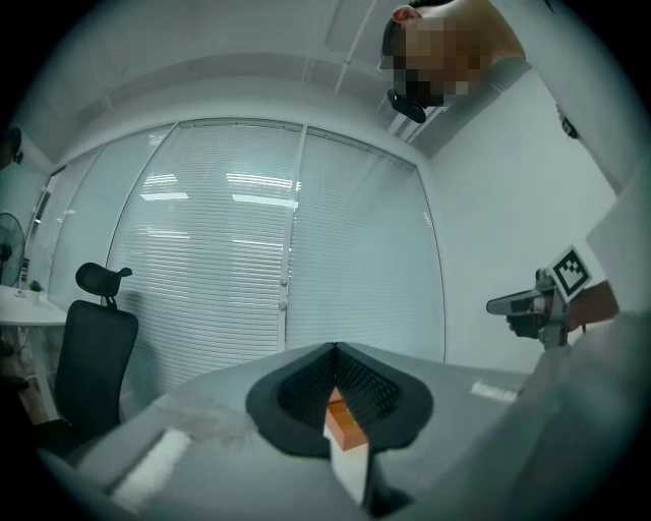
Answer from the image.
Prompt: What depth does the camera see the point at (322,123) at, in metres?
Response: 0.963 metres from the camera.

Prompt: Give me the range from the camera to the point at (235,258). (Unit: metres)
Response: Depth: 0.639 metres.

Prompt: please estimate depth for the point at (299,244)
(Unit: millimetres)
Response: The depth is 737 millimetres.

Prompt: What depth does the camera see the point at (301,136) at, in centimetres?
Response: I'd say 88.4 centimetres.

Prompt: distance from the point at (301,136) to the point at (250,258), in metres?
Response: It's about 0.892 metres.

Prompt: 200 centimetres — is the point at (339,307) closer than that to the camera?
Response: yes

